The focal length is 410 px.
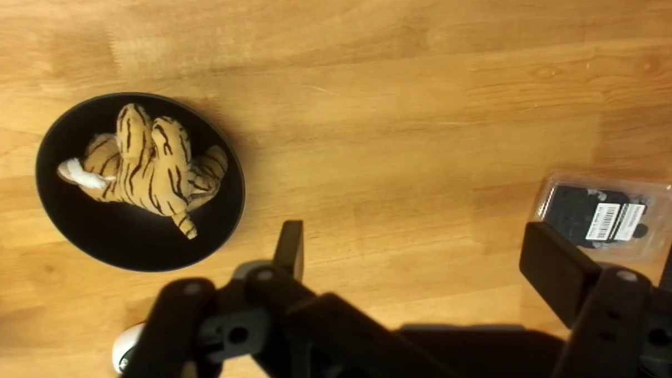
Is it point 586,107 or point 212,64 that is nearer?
point 212,64

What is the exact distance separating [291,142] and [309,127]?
0.98 inches

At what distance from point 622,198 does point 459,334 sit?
1.679 feet

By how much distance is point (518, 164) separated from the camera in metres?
0.472

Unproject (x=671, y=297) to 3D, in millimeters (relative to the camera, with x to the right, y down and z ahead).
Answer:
(94, 30, 114)

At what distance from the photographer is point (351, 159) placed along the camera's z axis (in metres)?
0.442

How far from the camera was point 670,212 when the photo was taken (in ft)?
1.709

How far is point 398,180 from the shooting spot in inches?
18.12

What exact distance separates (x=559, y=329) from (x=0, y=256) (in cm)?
70.8

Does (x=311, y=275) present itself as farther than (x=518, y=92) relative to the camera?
Yes

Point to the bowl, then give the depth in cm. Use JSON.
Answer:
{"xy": [124, 239], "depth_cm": 40.5}

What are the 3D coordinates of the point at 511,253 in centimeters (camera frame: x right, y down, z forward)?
(22.5, 8.2, 52.3)

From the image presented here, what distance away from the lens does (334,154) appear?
0.437 m

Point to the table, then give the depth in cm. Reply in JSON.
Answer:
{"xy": [399, 129], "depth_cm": 43.5}

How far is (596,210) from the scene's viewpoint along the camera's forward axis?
496 mm

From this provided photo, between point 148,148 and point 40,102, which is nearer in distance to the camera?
point 148,148

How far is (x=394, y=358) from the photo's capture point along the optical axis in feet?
0.248

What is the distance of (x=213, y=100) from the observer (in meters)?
0.397

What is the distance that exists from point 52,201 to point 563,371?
401 mm
